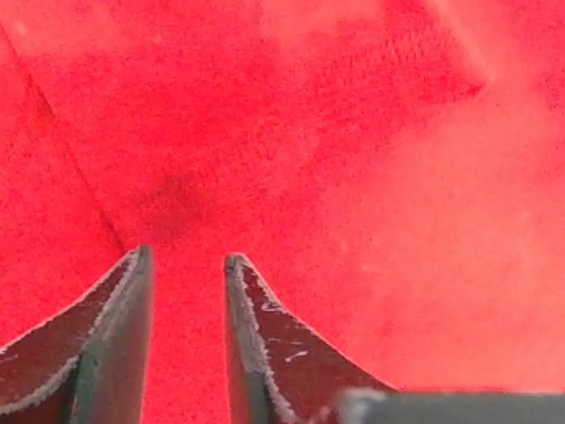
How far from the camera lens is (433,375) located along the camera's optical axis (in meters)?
0.305

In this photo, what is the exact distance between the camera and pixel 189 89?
218mm

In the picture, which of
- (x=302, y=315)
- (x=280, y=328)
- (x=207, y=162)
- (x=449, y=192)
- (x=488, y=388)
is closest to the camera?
(x=280, y=328)

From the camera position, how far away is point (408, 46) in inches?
9.61

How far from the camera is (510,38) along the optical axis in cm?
28.6

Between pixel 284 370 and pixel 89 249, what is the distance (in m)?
0.153

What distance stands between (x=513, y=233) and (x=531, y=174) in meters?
0.028

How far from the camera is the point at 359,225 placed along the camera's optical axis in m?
0.269

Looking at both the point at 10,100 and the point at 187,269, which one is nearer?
the point at 10,100

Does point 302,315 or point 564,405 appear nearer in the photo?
point 564,405

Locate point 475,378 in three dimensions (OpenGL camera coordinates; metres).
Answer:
(0.091, -0.079, -0.319)

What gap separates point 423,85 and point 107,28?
128 millimetres

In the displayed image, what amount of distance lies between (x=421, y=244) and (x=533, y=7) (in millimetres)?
115

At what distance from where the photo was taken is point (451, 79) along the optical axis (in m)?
0.265

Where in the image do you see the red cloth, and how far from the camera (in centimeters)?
[231,89], 22.3 centimeters

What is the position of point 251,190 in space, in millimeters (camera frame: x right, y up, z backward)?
(-12, 8, -236)

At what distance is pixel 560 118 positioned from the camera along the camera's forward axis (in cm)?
30.9

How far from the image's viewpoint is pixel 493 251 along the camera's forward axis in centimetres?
30.7
